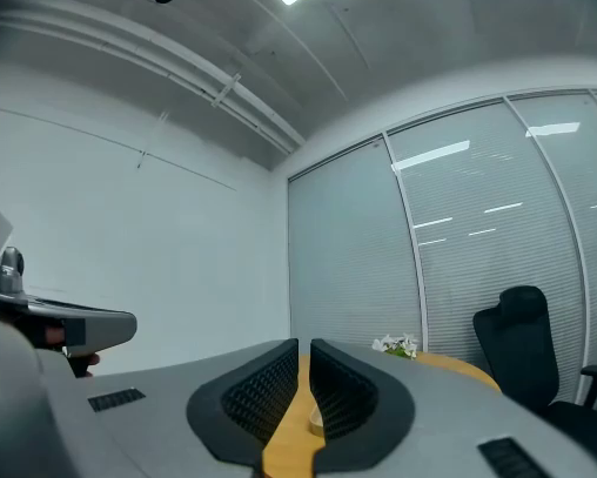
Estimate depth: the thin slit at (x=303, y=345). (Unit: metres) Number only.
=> 1.29
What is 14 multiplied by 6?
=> 84
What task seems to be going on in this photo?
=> Possibly reaching for a small object on a table
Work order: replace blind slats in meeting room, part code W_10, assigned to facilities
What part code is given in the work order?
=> W_10
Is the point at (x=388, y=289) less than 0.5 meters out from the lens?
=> nope
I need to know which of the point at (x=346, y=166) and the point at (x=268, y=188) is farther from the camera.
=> point at (x=268, y=188)
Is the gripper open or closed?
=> The gripper looks partly open, with a narrow gap between its two black fingers.
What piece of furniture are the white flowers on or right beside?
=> The yellow-orange table
